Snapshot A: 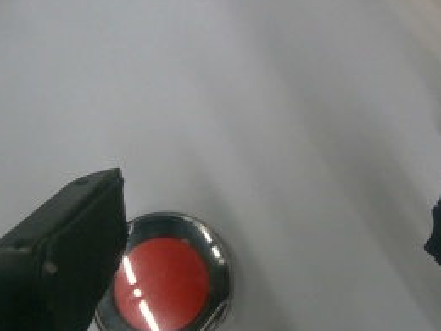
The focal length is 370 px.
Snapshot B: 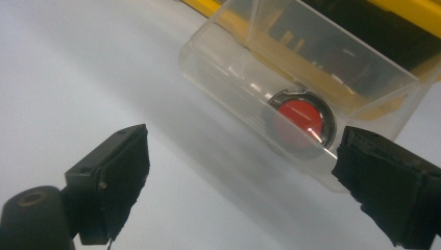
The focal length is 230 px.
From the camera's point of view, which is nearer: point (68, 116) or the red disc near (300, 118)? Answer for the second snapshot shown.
The red disc near (300, 118).
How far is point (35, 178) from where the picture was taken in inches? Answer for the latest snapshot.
~8.1 inches.
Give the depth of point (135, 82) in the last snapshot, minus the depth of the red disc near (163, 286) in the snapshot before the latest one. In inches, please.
2.8 inches.
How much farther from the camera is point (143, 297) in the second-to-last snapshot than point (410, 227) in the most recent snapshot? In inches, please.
3.8 inches.
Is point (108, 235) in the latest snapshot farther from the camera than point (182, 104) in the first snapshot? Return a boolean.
False
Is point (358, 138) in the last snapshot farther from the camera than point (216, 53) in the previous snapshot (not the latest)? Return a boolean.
False
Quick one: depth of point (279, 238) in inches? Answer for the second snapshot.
~7.8 inches.
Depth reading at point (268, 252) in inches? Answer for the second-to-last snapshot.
~6.8 inches.
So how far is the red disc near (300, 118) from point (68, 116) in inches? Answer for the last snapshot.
~8.6 inches.
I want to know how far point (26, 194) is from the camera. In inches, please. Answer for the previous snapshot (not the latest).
~7.2 inches.
